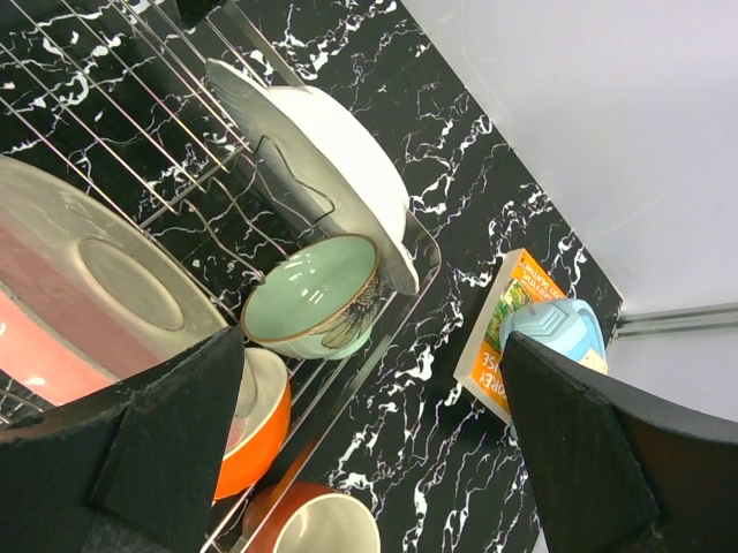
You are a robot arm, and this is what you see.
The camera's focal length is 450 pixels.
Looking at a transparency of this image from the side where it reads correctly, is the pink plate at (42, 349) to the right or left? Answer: left
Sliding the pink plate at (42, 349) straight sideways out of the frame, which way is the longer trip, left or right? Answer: right
